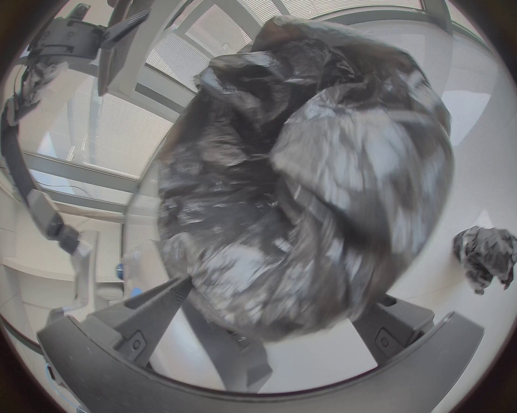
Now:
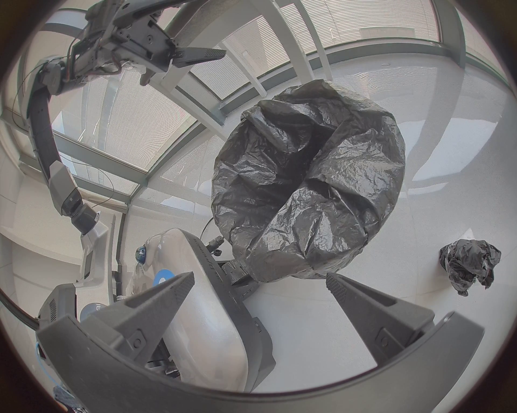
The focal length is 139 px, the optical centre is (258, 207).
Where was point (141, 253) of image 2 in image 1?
[120, 270]
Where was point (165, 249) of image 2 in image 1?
[141, 262]
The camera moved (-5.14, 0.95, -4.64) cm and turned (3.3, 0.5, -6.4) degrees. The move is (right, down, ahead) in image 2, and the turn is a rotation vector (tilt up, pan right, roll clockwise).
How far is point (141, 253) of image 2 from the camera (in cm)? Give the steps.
In image 1: (120, 270)
Lens distortion: too large to triangulate
Depth by eye ≈ 25.9 cm
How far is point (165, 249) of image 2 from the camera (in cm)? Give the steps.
In image 1: (141, 262)
Lens distortion: too large to triangulate
Depth by eye ≈ 25.0 cm
